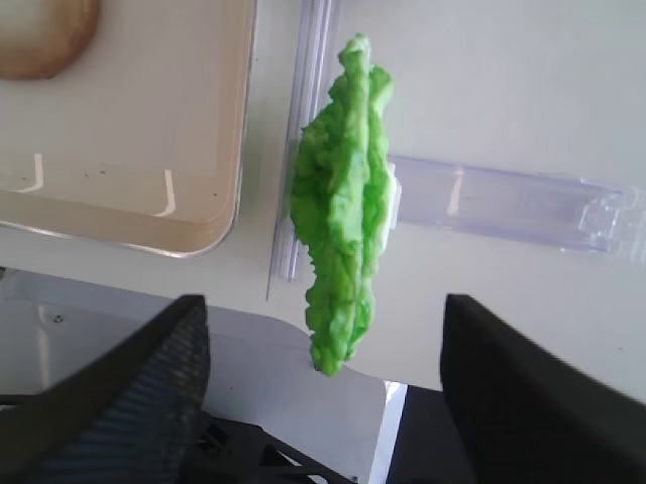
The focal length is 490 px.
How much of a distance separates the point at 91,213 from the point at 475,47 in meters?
0.21

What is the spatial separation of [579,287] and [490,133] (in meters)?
0.10

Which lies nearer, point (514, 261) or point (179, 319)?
point (179, 319)

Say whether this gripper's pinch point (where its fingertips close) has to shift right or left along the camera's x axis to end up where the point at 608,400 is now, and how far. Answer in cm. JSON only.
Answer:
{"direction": "right", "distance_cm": 4.2}

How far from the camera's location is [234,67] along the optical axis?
0.794 feet

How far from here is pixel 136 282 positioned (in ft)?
0.93

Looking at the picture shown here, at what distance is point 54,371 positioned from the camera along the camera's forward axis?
576 millimetres

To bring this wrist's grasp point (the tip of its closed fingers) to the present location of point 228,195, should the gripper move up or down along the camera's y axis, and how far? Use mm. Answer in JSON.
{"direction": "up", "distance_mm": 41}

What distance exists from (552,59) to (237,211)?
16.4 centimetres

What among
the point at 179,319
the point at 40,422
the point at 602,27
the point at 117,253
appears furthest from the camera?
the point at 117,253

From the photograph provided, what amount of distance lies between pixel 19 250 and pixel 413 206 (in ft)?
0.73

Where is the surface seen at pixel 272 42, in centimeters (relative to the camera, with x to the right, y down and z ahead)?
(-2.6, -8.8, 23.8)

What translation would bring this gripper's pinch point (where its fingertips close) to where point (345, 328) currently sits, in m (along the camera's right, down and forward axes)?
(0.006, 0.003, 0.014)

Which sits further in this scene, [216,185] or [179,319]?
[216,185]

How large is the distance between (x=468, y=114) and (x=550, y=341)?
13.1 cm

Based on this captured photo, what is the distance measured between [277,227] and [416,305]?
0.09m

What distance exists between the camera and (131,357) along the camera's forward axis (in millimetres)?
88

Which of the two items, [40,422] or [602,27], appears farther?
[602,27]

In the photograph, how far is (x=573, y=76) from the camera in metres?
0.23

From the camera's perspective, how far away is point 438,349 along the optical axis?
277 millimetres

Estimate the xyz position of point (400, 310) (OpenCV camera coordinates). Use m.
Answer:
(0.041, 0.046, 0.272)

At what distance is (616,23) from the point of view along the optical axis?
222 millimetres

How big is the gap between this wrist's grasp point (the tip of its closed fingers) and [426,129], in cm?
14.9

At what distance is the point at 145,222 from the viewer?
0.26 m

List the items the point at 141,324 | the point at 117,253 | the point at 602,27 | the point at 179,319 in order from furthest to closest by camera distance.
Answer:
the point at 141,324, the point at 117,253, the point at 602,27, the point at 179,319

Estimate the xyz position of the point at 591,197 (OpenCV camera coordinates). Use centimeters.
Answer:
(13.1, -1.4, 24.5)

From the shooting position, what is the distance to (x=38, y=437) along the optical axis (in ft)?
0.20
